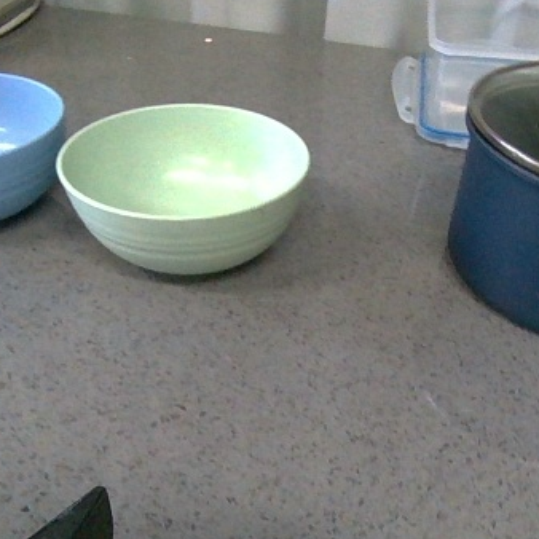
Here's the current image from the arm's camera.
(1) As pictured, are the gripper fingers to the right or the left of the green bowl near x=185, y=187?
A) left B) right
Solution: B) right
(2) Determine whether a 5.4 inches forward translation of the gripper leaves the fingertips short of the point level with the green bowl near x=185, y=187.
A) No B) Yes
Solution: B) Yes
